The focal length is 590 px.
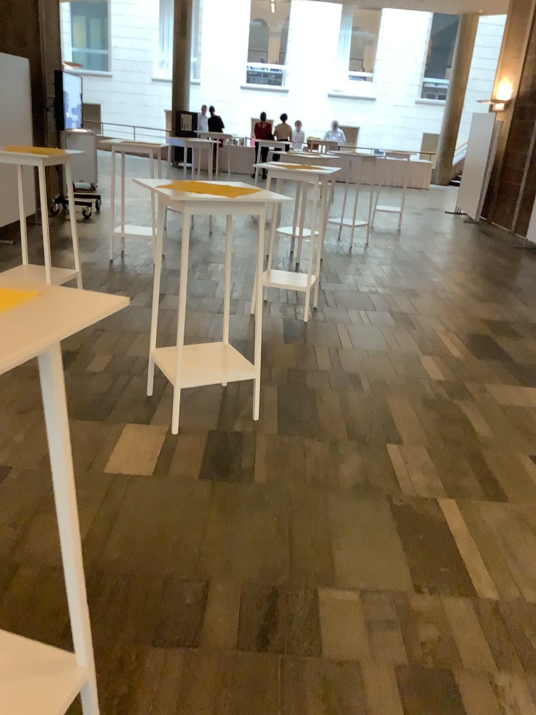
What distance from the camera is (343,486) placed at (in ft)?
8.90

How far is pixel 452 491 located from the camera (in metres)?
2.74

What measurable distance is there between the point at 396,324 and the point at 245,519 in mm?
2920

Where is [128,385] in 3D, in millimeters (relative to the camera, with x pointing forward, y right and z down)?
(3539, -839, 179)

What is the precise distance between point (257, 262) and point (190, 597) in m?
1.66

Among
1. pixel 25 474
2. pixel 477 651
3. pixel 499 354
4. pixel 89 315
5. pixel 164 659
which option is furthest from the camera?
pixel 499 354

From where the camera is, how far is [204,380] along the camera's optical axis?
292cm

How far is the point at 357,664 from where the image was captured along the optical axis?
1814 mm

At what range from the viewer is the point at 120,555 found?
2.18 meters

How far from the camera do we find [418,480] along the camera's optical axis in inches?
110

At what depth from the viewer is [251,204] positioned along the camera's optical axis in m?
2.69

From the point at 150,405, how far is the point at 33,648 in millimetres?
1905

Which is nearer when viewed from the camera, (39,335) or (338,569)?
(39,335)

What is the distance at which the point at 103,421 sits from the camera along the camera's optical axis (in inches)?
123

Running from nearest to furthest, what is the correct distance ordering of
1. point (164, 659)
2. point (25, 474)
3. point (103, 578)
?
point (164, 659), point (103, 578), point (25, 474)

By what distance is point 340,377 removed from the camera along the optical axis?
3.88m

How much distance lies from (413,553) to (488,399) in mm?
1710

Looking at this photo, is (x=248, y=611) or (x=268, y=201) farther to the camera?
(x=268, y=201)

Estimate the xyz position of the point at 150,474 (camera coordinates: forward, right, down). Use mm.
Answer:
(2689, -536, 540)

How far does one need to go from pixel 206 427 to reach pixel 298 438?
0.49m

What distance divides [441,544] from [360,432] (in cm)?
91

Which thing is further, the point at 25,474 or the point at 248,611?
the point at 25,474

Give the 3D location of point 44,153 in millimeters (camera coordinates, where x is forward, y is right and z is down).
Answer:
(4078, -1541, -1385)
